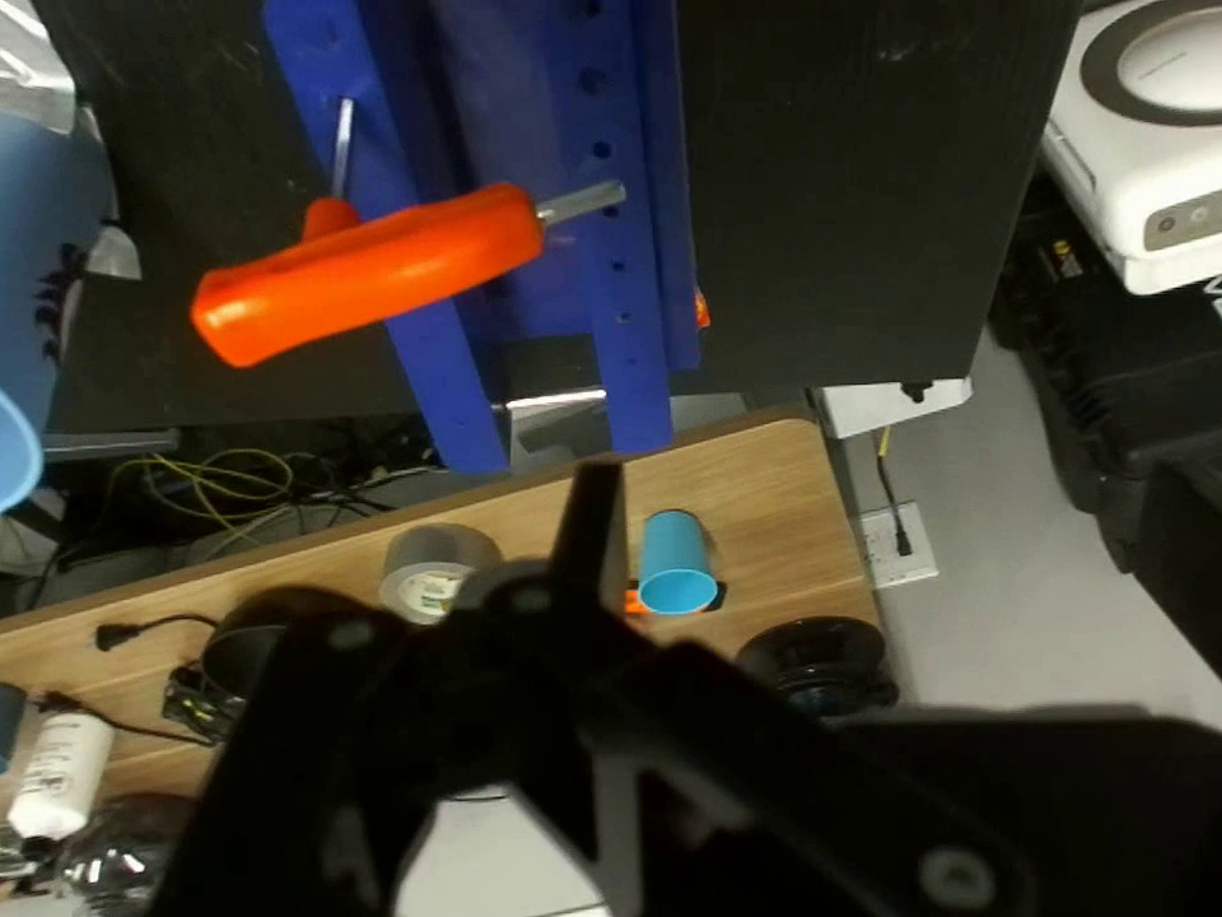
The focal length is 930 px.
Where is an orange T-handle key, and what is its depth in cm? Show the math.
Position in the image: (367, 271)
Edges: (190, 317), (531, 197)
Span in the image = sqrt((531 - 190)^2 + (317 - 197)^2) = 361 px
Physical span ≈ 7.4 cm
Depth = focal length * physical span / span in the image = 930 * 7.4 / 361 = 19.1 cm
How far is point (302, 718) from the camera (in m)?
0.091
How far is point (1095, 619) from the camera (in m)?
1.328
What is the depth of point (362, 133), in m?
0.263
